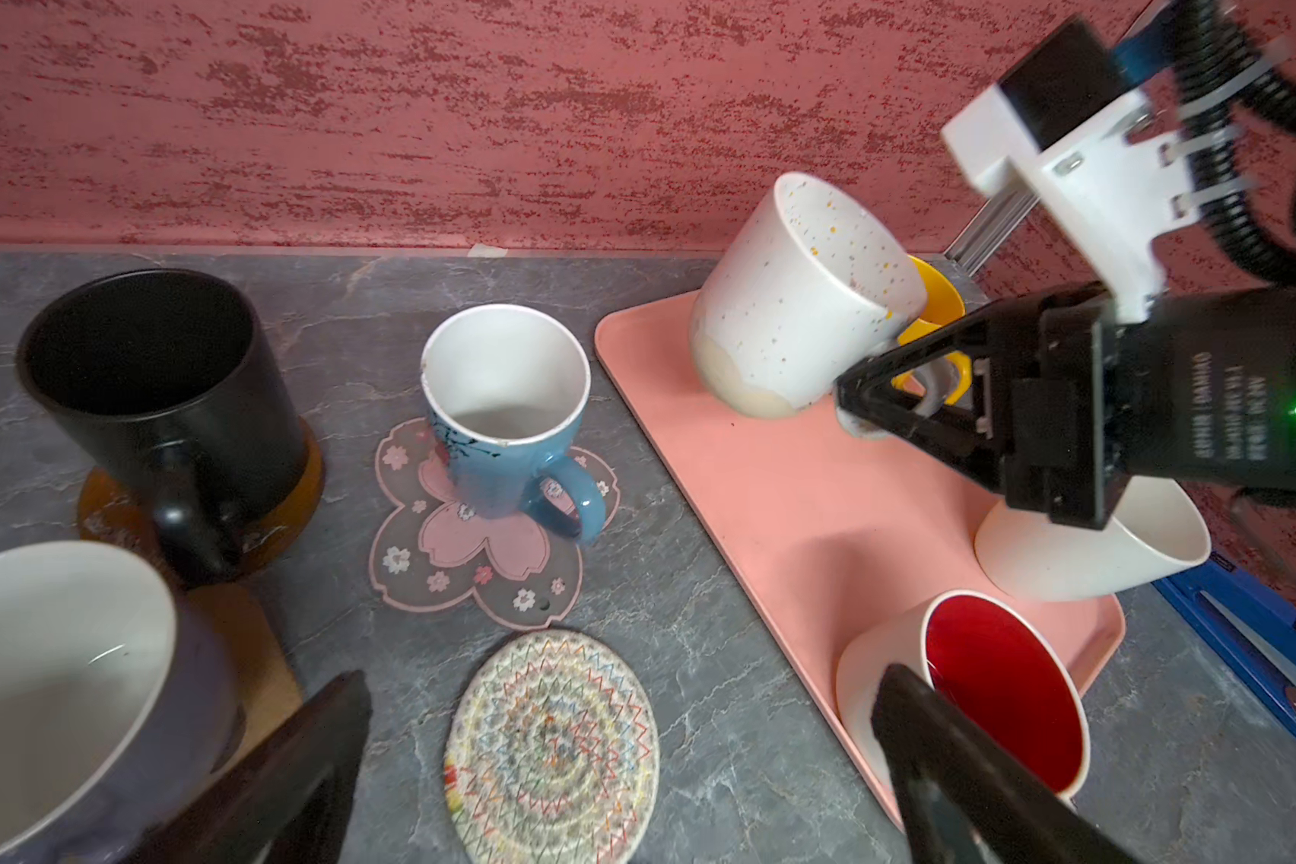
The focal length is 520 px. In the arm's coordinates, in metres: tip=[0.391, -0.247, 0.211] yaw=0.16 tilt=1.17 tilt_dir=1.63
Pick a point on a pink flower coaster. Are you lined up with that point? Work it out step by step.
Pink flower coaster: pixel (474, 560)
Going straight down, the gripper lands at: (522, 798)
Gap right in the image ~ -0.040 m
Gap up in the image ~ 0.105 m
Image right, in the arm's axes = (cos(yaw), sin(yaw)) = (cos(0.16), sin(0.16)) = (0.987, 0.159)
Image up, in the arm's axes = (-sin(yaw), cos(yaw)) = (-0.159, 0.987)
Move = gap right * image right + gap up * image up = -0.040 * (0.987, 0.159) + 0.105 * (-0.159, 0.987) = (-0.056, 0.097) m
Goal = tip + move = (0.391, -0.247) + (-0.056, 0.097) = (0.335, -0.150) m
Distance to move = sqrt((-0.056)**2 + 0.097**2) = 0.112 m
Lined up (within 0.02 m)? 0.112 >= 0.02, so no
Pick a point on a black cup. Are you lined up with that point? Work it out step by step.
Black cup: pixel (150, 378)
Going straight down, the gripper lands at: (522, 798)
Gap right in the image ~ -0.205 m
Gap up in the image ~ 0.152 m
Image right, in the arm's axes = (cos(yaw), sin(yaw)) = (cos(0.16), sin(0.16)) = (0.987, 0.159)
Image up, in the arm's axes = (-sin(yaw), cos(yaw)) = (-0.159, 0.987)
Move = gap right * image right + gap up * image up = -0.205 * (0.987, 0.159) + 0.152 * (-0.159, 0.987) = (-0.227, 0.117) m
Goal = tip + move = (0.391, -0.247) + (-0.227, 0.117) = (0.164, -0.130) m
Distance to move = sqrt((-0.227)**2 + 0.117**2) = 0.255 m
Lined up (within 0.02 m)? 0.255 >= 0.02, so no
